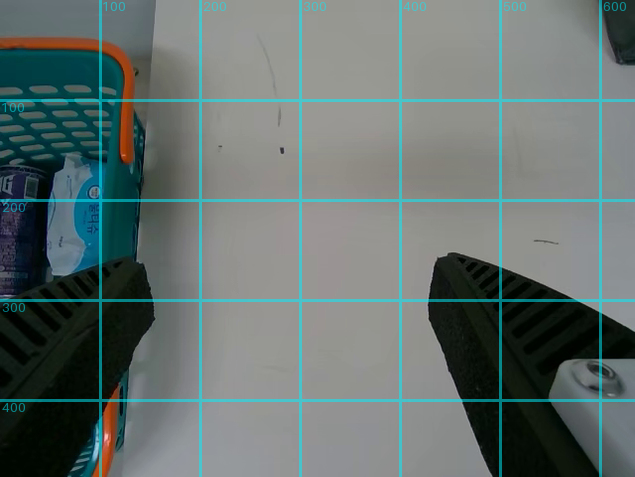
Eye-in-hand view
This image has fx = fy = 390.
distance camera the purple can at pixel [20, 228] 16.7 inches
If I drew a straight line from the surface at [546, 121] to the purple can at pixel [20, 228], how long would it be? 22.4 inches
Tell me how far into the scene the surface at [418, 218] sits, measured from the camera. 13.8 inches
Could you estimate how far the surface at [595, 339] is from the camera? 3.0 inches
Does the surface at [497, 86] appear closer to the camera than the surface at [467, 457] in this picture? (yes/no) no
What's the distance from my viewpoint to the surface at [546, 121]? 15.1 inches
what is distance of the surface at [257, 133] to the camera 14.3 inches
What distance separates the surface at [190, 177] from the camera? 13.8 inches
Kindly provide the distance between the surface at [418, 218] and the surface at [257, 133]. 6.7 inches
